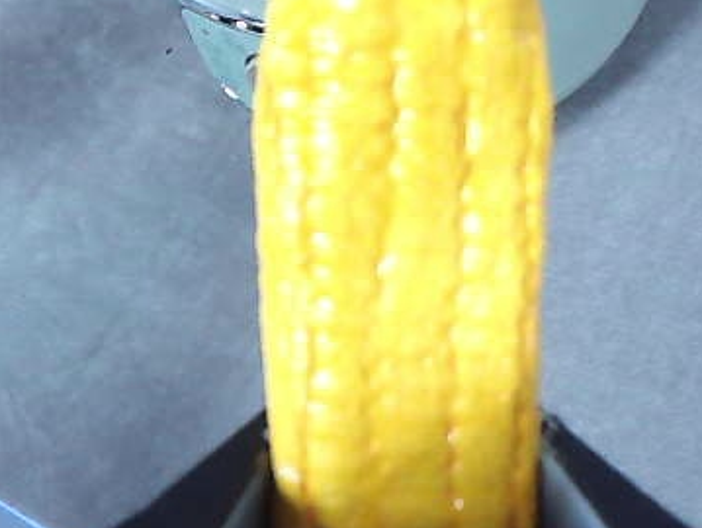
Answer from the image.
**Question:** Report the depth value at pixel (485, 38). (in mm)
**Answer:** 97 millimetres

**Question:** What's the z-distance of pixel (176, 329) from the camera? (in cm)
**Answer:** 45.0 centimetres

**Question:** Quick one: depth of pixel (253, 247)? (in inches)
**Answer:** 18.7 inches

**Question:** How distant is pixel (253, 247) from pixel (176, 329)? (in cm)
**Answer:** 5.9 centimetres

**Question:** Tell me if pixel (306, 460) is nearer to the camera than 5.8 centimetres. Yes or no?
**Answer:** no

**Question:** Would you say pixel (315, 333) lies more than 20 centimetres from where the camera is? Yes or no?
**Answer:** no

